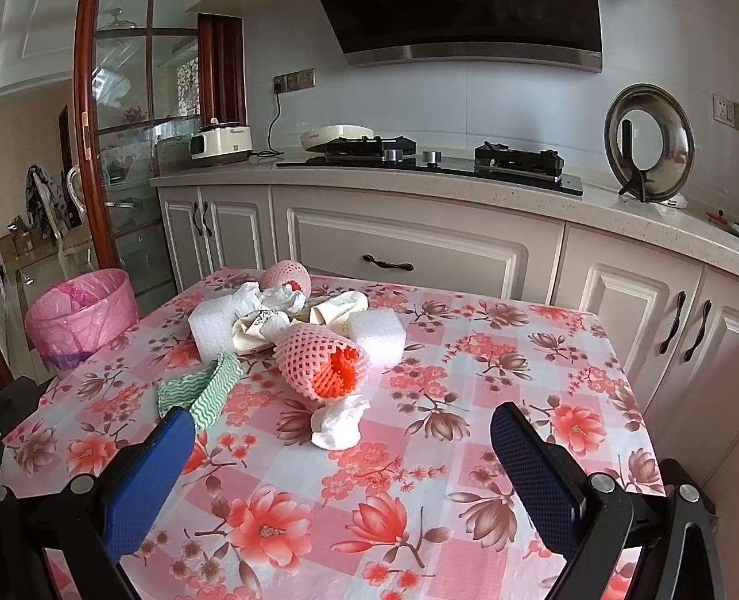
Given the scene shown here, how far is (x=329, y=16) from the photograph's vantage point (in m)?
0.95

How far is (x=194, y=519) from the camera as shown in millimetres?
239

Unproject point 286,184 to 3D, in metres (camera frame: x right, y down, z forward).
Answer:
(-0.207, -0.294, 0.846)

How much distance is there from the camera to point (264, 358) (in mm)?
462

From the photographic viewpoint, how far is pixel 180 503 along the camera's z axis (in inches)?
9.92

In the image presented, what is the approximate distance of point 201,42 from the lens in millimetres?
1314

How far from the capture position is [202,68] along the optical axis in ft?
4.56

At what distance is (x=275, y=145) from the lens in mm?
1572

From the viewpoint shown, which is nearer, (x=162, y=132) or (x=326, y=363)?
(x=326, y=363)

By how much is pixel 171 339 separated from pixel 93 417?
0.631 ft

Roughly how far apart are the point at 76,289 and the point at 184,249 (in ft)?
2.66

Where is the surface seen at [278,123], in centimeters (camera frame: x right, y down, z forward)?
(-42.2, -85.5, 151.1)

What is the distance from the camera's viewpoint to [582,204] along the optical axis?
1.643 feet

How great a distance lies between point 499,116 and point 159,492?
1.26 metres

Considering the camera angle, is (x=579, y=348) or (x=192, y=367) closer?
(x=192, y=367)

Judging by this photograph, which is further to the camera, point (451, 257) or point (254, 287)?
point (451, 257)

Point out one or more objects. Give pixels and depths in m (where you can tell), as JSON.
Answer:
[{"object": "foam block", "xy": [376, 336], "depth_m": 0.425}, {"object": "green cloth", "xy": [198, 391]}, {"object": "crumpled white tissue", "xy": [339, 420], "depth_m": 0.311}]

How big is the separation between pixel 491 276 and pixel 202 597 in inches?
26.87
